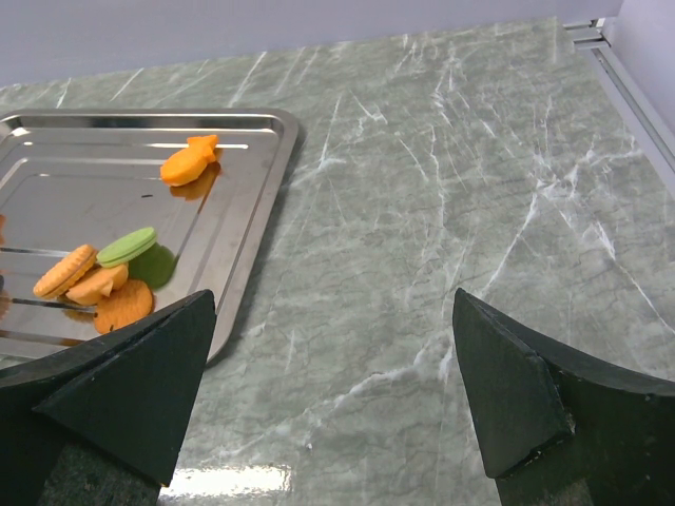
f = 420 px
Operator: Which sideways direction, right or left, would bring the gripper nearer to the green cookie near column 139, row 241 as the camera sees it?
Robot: left
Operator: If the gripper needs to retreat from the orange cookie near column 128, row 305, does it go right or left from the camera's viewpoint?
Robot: right
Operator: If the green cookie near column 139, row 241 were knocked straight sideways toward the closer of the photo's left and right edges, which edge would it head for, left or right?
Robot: left
